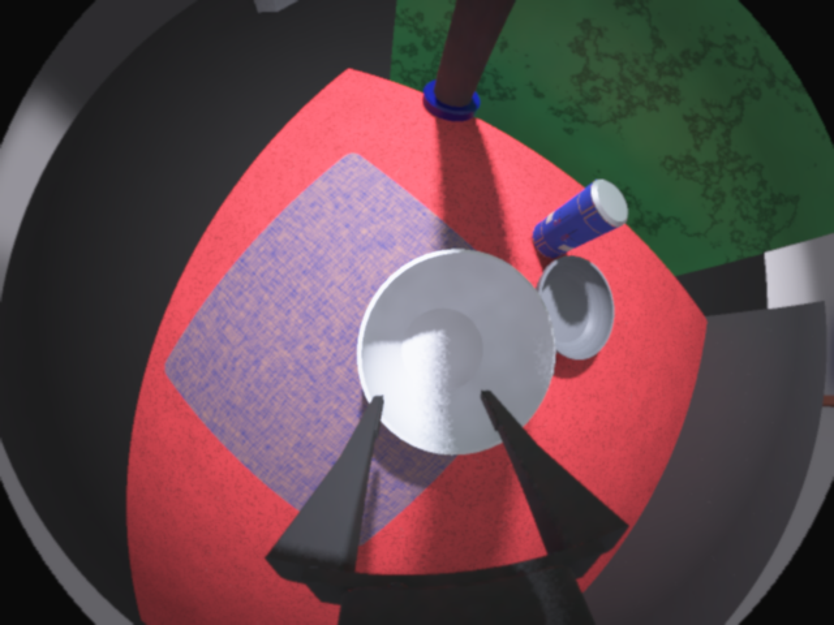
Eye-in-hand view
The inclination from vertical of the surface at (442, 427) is 22 degrees.
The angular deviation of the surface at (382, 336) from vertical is 30 degrees.
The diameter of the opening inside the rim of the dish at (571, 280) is 12.3 cm.
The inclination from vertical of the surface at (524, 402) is 9 degrees.
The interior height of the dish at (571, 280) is 3.2 cm.
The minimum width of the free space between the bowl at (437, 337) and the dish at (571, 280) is 3.5 cm.
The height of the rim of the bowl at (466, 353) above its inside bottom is 8.6 cm.
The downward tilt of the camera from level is 81 degrees.
